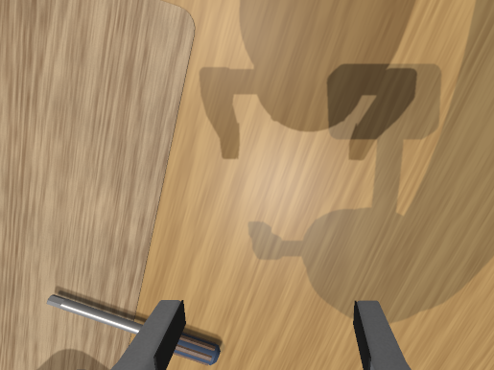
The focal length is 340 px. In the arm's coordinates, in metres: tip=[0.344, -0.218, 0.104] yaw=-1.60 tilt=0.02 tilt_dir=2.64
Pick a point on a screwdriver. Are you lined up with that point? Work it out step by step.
Screwdriver: pixel (184, 347)
Where the gripper would land: (281, 206)
Gap right in the image ≈ -0.070 m
Gap up in the image ≈ -0.105 m
Image right, in the arm's axes = (cos(yaw), sin(yaw)) = (cos(-1.60), sin(-1.60)) = (-0.029, -1.000)
Image up, in the arm's axes = (-sin(yaw), cos(yaw)) = (1.000, -0.029)
Move = gap right × image right + gap up × image up = -0.070 × (-0.029, -1.000) + (-0.105) × (1.000, -0.029) = (-0.103, 0.073) m
New position = tip + move = (0.344, -0.218) + (-0.103, 0.073) = (0.241, -0.145) m
Length of the move = √((-0.103)² + 0.073²) = 0.126 m
Lined up (within 0.02 m)? 0.126 ≥ 0.02, so no
